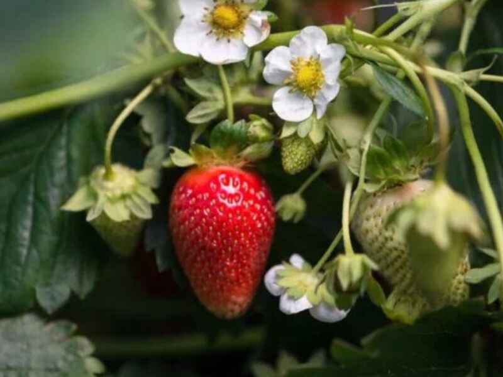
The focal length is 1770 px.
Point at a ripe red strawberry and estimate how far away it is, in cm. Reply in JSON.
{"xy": [222, 234], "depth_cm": 50.8}
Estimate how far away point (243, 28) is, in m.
0.506
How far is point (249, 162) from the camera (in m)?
0.517
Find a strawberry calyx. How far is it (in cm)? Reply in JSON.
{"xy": [229, 145], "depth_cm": 50.9}
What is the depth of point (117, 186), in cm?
52.0
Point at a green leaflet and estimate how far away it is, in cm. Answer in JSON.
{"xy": [398, 90], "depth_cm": 48.5}
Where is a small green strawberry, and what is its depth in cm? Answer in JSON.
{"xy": [399, 254], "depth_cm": 49.4}
